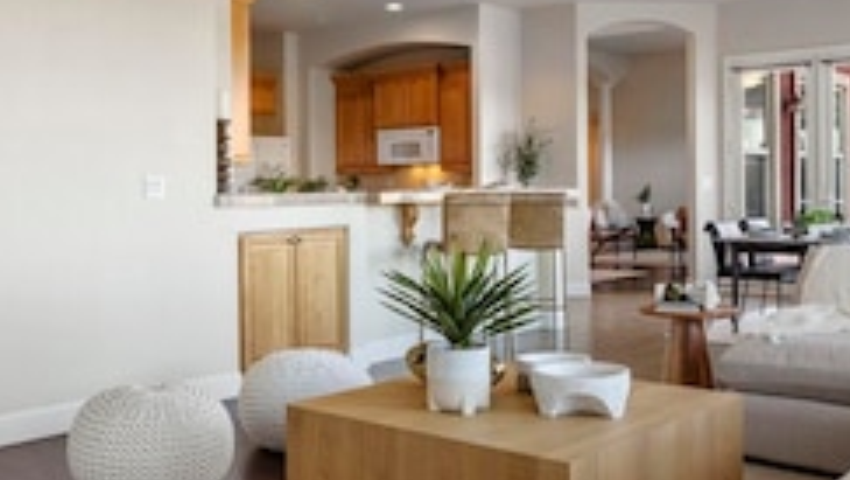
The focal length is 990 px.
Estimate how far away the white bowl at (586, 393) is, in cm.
280.7
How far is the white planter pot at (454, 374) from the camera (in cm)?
288.7
